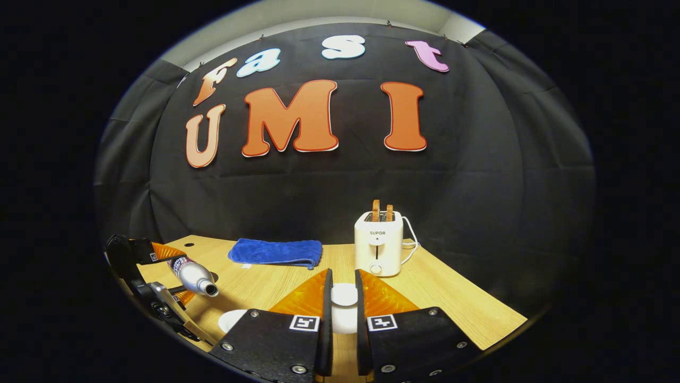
[INFO] camera-to-spot at pixel <440, 150> distance: 51.2 centimetres
[INFO] range to the spot at pixel <351, 112>: 50.8 centimetres
[INFO] camera-nearest of the spot at pixel <271, 242> and the spot at pixel <391, 117>: the spot at pixel <391, 117>
[INFO] the spot at pixel <230, 221> distance from viewpoint: 59.9 centimetres
[INFO] sensor-to-spot at pixel <251, 162> distance: 55.2 centimetres
